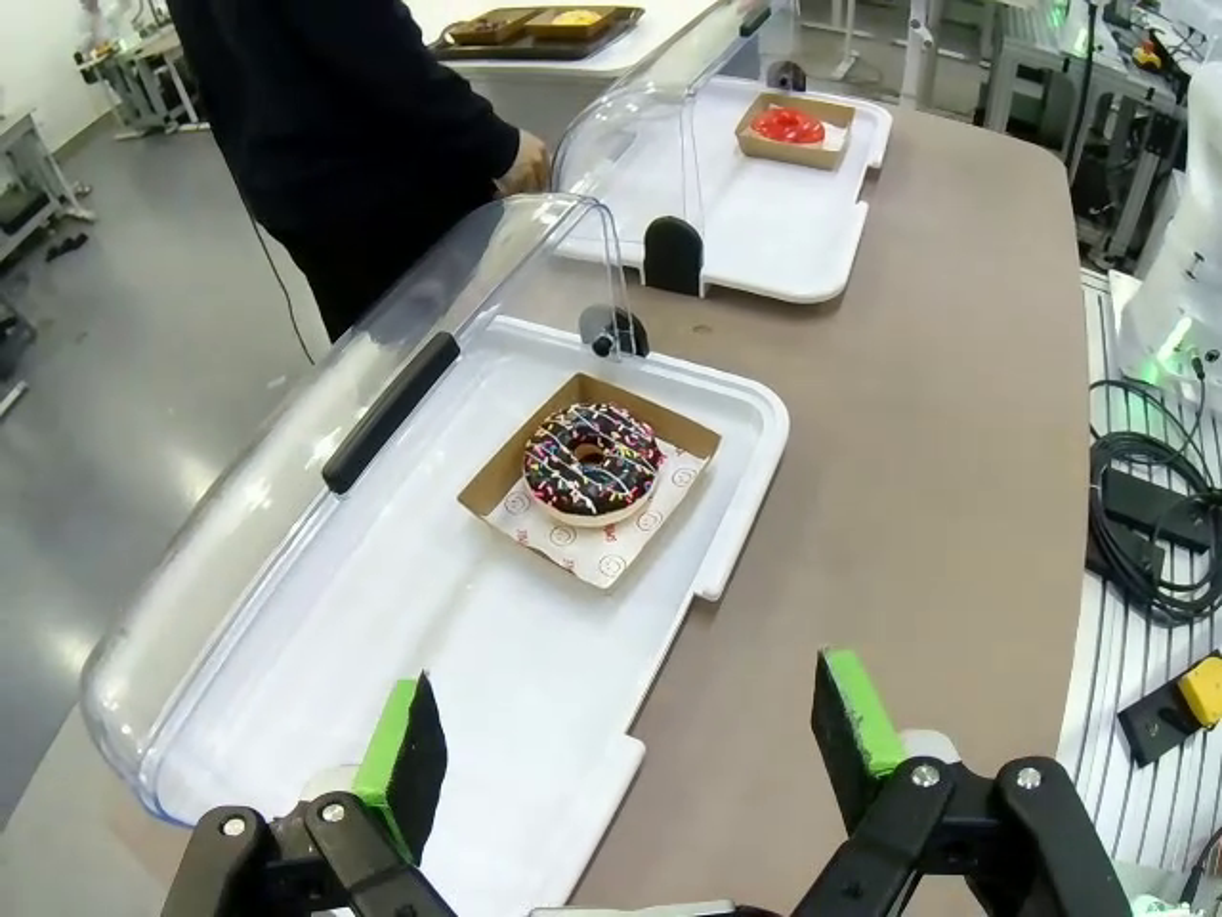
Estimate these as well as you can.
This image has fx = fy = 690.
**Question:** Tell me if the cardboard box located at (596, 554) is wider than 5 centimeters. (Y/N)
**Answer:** Y

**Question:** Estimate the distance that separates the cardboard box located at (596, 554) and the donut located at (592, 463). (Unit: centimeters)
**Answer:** 7.2 centimeters

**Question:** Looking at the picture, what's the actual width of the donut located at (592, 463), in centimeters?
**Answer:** 9.4 centimeters

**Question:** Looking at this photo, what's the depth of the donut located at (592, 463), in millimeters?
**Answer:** 493 millimeters

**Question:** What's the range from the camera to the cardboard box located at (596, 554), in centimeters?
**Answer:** 45.5 centimeters

